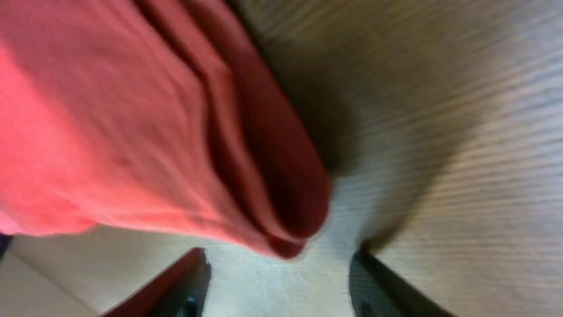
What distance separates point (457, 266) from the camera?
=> 8.0 centimetres
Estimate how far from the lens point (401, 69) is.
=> 5.5 centimetres
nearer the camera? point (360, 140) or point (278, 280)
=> Point (360, 140)
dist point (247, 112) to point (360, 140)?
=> 2.9 centimetres
